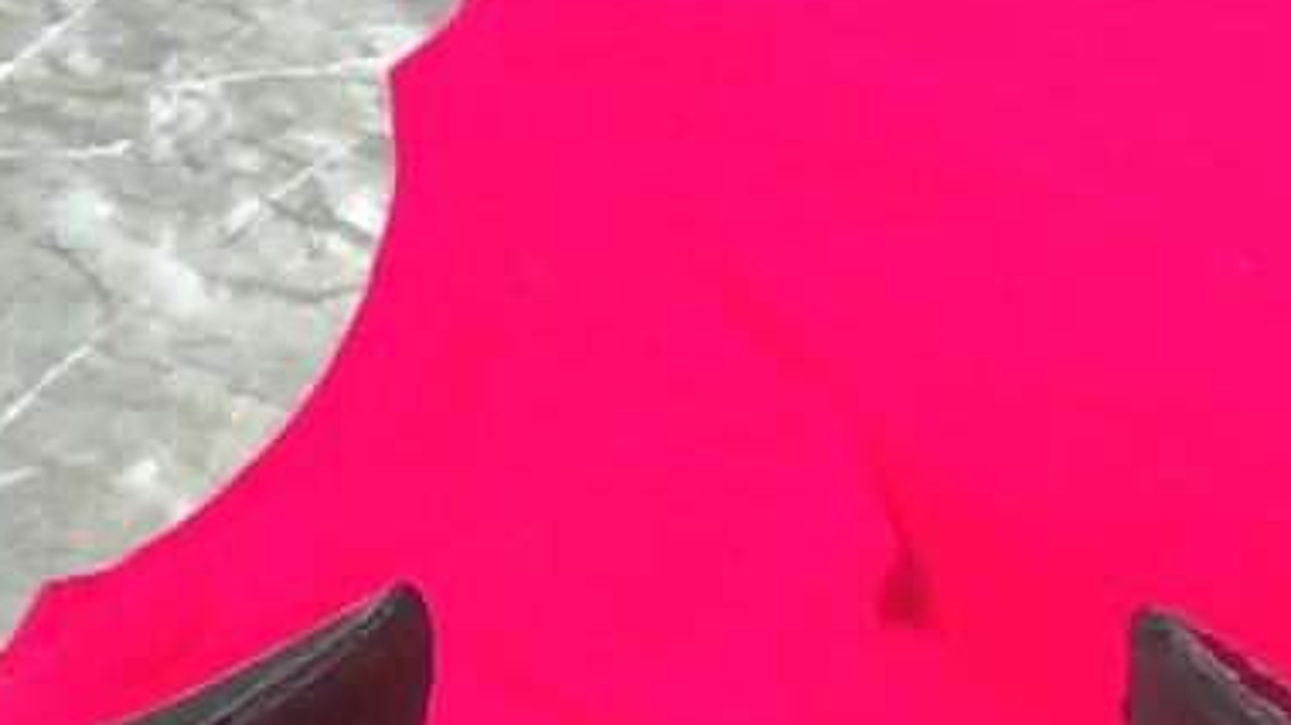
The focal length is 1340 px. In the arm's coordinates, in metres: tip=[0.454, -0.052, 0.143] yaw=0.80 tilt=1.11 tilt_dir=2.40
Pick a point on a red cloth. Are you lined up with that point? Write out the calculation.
Red cloth: at (1129, 134)
Spot straight below the gripper: (836, 700)
Offset right in the image ≈ 0.063 m
Offset up in the image ≈ 0.121 m
Image right, in the arm's axes = (cos(yaw), sin(yaw)) = (cos(0.80), sin(0.80)) = (0.697, 0.717)
Image up, in the arm's axes = (-sin(yaw), cos(yaw)) = (-0.717, 0.697)
Move = offset right · image right + offset up · image up = 0.063 · (0.697, 0.717) + 0.121 · (-0.717, 0.697) = (-0.043, 0.130) m
Goal = tip + move = (0.454, -0.052) + (-0.043, 0.130) = (0.411, 0.078) m
Distance to move = √((-0.043)² + 0.130²) = 0.137 m
Lined up (within 0.02 m)? 0.137 ≥ 0.02, so no
